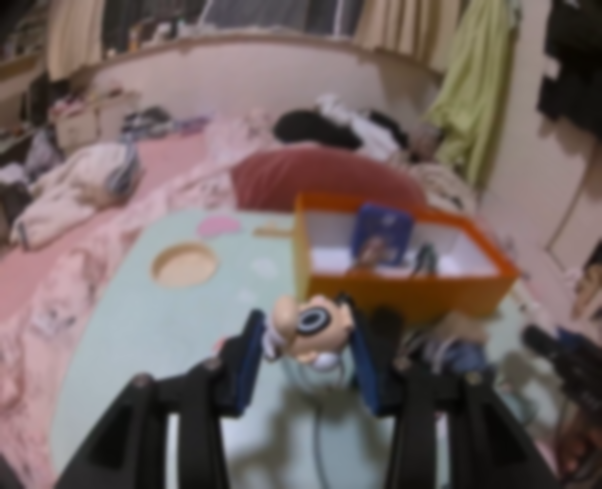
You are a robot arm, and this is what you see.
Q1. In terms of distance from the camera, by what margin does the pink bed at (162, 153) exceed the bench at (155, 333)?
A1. about 0.773m

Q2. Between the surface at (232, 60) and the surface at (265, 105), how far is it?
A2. about 0.342m

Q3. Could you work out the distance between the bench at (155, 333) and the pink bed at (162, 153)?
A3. about 1.049m

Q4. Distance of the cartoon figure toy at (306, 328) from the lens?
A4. about 0.097m

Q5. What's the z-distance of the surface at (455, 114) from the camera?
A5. about 0.781m

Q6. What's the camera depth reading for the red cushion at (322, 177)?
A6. about 0.360m

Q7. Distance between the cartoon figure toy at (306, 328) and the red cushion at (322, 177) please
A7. about 0.297m

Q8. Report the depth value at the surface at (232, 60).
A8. about 1.029m

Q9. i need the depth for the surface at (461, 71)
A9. about 0.687m

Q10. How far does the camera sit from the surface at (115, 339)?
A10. about 0.151m

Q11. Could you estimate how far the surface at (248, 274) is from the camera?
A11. about 0.240m

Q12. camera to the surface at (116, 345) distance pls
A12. about 0.147m

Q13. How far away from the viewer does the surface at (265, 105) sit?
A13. about 1.203m

